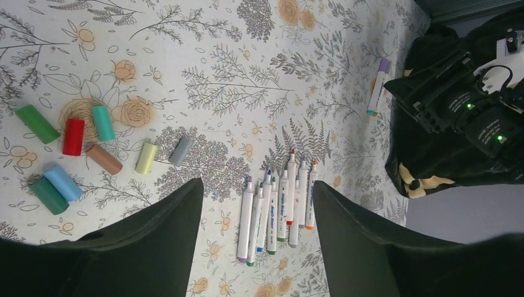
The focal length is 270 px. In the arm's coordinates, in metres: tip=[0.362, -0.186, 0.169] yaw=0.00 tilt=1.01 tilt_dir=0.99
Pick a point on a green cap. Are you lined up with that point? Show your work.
Green cap: pixel (28, 114)
Spot straight below the gripper: (158, 159)
Error right in the image ≈ -0.098 m
Error up in the image ≈ 0.043 m
Image right, in the arm's axes = (cos(yaw), sin(yaw)) = (cos(0.00), sin(0.00)) = (1.000, 0.000)
Image up, in the arm's axes = (-sin(yaw), cos(yaw)) = (0.000, 1.000)
Move = error right · image right + error up · image up = -0.098 · (1.000, 0.000) + 0.043 · (0.000, 1.000) = (-0.098, 0.043) m
Target = tip + move = (0.362, -0.186) + (-0.098, 0.043) = (0.264, -0.143) m
Length of the move = √((-0.098)² + 0.043²) = 0.107 m
Lined up (within 0.02 m)? 0.107 ≥ 0.02, so no
